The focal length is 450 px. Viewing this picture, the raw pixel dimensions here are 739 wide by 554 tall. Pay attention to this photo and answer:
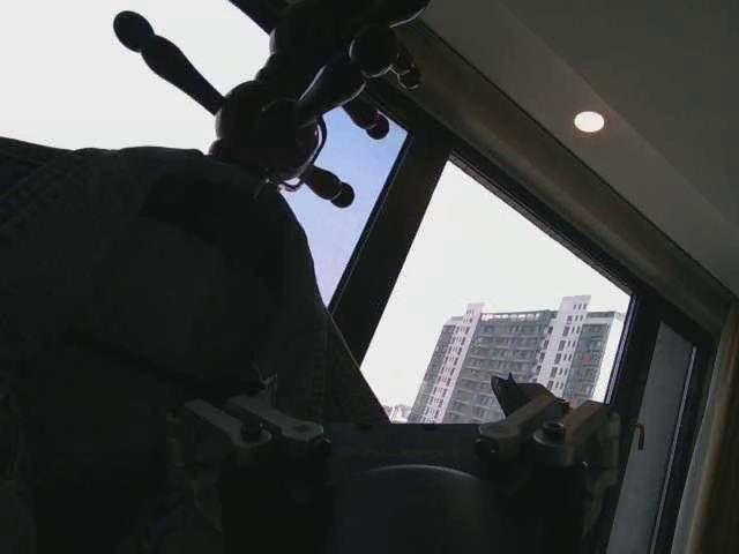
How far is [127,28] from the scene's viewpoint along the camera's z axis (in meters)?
0.369

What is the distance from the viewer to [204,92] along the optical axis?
1.223 ft

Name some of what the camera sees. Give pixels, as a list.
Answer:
- jacket (139, 300)

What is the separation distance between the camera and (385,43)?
0.923 ft
